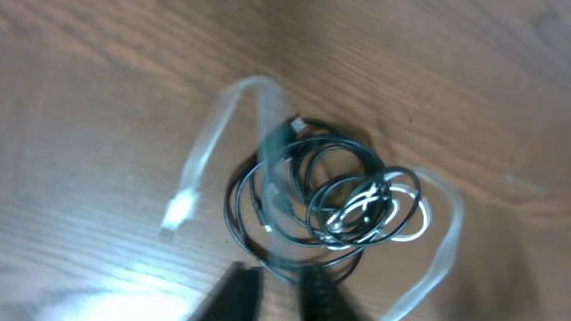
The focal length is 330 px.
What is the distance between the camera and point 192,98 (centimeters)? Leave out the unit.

29.9

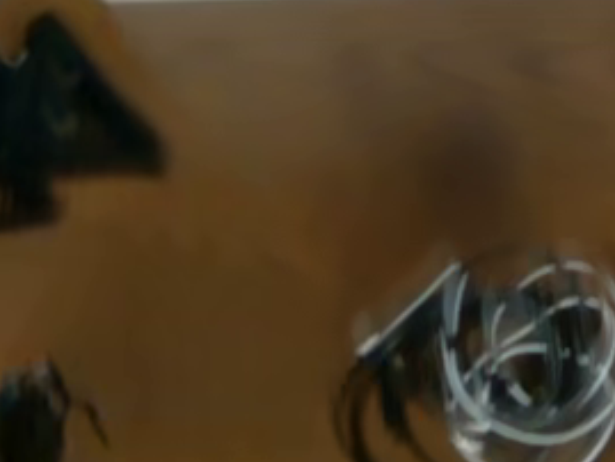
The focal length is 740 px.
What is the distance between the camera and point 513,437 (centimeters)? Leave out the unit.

40.9

